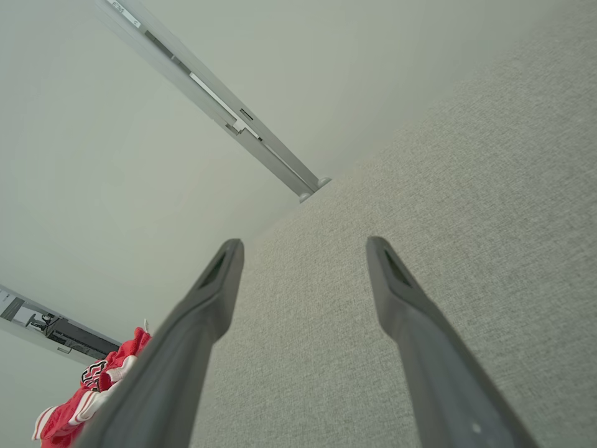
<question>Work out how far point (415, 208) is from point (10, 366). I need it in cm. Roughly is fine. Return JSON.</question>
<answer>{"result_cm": 112}</answer>
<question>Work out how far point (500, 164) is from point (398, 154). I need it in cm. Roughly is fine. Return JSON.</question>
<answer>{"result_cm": 13}</answer>
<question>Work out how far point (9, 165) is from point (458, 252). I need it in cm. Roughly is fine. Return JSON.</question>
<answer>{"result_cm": 106}</answer>
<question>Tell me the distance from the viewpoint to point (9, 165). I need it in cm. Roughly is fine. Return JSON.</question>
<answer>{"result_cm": 78}</answer>
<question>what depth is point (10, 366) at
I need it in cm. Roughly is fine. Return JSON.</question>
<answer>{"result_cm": 80}</answer>
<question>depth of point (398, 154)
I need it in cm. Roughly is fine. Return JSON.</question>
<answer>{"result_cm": 36}</answer>
